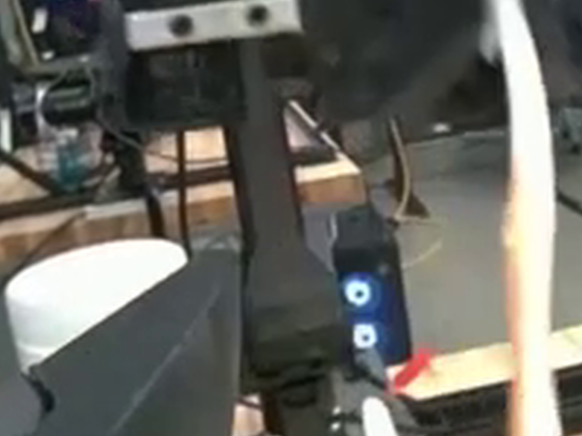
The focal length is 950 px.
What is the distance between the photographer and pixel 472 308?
3.295 m

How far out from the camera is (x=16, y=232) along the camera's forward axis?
1.667m

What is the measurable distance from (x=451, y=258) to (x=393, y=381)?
304.8 cm

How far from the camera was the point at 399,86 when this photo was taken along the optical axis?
213 mm

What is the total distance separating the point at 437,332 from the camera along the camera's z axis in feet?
10.343

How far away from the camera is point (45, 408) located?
72 millimetres

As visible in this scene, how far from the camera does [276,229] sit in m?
0.657

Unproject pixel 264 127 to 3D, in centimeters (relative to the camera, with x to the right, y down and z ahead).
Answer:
(-1.6, -6.3, 64.8)

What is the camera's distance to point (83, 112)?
1588 millimetres

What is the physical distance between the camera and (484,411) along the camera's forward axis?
29.19 inches

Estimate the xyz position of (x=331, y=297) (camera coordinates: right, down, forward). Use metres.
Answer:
(0.030, 0.053, 0.666)

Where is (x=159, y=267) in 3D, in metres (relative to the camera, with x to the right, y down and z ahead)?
(-0.075, 0.028, 0.568)

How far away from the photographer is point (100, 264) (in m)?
0.581

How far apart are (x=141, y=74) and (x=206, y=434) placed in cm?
18.2
